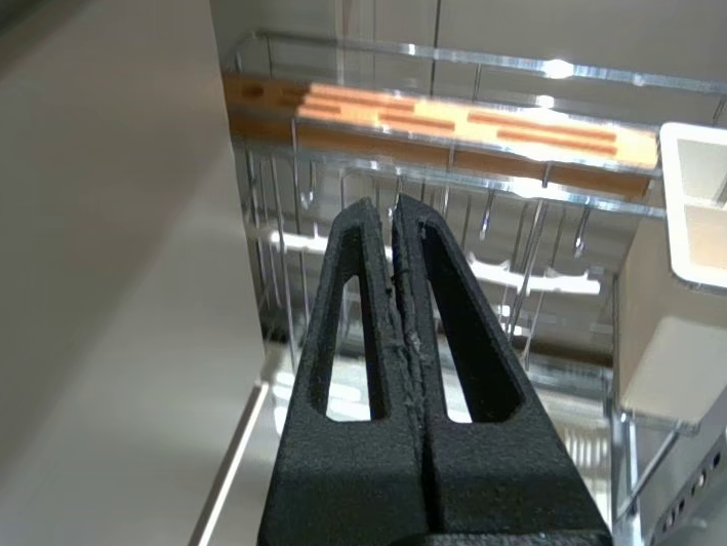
Pixel (479, 131) — depth?
(A) 0.51 m (B) 1.02 m
A
What is the distance between the camera and pixel (608, 431)?
(A) 0.50 m (B) 0.31 m (C) 0.80 m (D) 1.28 m
C
Give the depth of pixel (716, 3) relative to the camera.
(A) 0.60 m (B) 0.99 m (C) 1.65 m (D) 2.75 m
A
What's the distance from my viewpoint to pixel (250, 86)?
(A) 0.55 m (B) 0.33 m
A
Find the real distance, not the image one, between pixel (716, 3) and pixel (250, 86).
(A) 0.23 m (B) 0.41 m
B
is pixel (474, 174) further away than 0.8 m from cam
(A) No (B) Yes
A
Depth of pixel (720, 0) from the viewer?
(A) 0.24 m (B) 0.16 m (C) 0.38 m (D) 0.59 m
D
